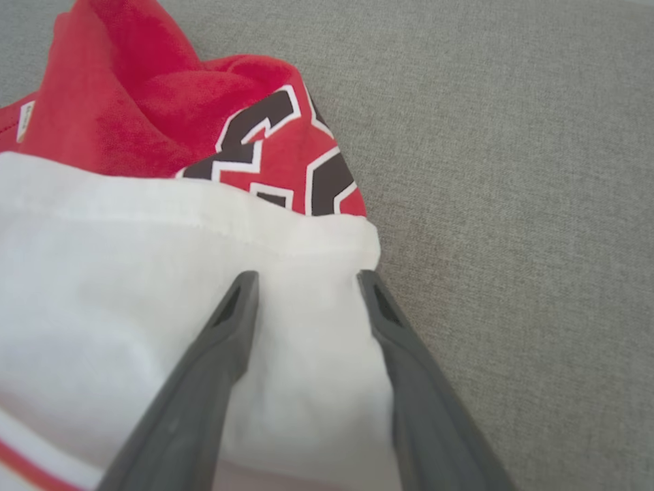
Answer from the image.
- How far does the camera sit from the surface at (456, 336) in millimetres?
- I'd estimate 124 mm.
- Depth reading at the surface at (352, 63) in millimetres?
- About 176 mm from the camera.
- So which is further, the surface at (445, 213) or the surface at (142, 455)?
- The surface at (445, 213) is more distant.
